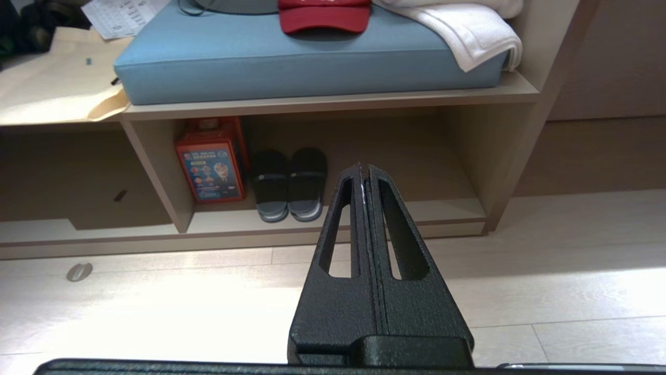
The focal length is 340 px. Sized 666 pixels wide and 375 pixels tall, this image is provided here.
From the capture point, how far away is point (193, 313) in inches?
30.78

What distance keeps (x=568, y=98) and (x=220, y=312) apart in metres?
1.36

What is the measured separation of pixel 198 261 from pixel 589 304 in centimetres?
96.2

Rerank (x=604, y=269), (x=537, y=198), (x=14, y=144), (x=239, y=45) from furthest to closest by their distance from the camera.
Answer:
(x=14, y=144) → (x=537, y=198) → (x=604, y=269) → (x=239, y=45)

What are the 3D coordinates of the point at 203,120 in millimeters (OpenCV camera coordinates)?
(-341, -178, 875)

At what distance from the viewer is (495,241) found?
91.6 cm

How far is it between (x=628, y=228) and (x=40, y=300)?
1545 millimetres

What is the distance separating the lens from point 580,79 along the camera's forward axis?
1.19 metres

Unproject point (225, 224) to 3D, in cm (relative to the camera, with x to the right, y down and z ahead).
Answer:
(-28.6, 9.2, 88.2)

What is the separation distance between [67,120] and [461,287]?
0.89 metres

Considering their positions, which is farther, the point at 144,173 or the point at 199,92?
the point at 144,173

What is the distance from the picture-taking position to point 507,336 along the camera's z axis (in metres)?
0.73

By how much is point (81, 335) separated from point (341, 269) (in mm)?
607

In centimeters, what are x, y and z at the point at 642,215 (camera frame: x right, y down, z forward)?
(88.1, 7.7, 96.2)

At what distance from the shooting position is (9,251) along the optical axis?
880 millimetres

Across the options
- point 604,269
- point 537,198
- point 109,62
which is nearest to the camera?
point 109,62

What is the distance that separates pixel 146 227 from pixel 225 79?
0.50m

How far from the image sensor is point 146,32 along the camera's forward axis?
651 millimetres

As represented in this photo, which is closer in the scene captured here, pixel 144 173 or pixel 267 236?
pixel 267 236

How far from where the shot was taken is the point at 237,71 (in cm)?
60.4

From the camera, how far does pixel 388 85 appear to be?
0.64 meters

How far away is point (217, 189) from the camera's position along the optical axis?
35.46 inches
